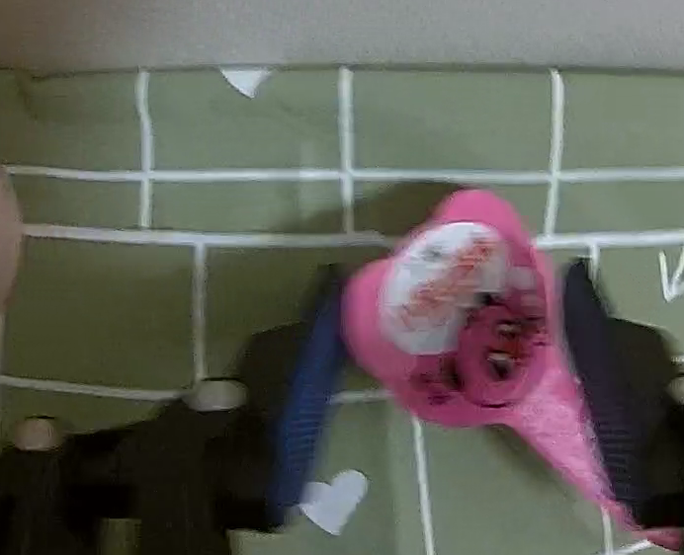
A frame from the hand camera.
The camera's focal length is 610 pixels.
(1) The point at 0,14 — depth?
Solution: 4.5 inches.
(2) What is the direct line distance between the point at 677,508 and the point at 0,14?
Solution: 6.2 inches.
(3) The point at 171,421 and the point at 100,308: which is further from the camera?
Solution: The point at 100,308.
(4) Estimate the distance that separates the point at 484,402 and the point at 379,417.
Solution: 1.2 inches.
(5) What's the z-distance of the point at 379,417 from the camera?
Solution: 5.4 inches.
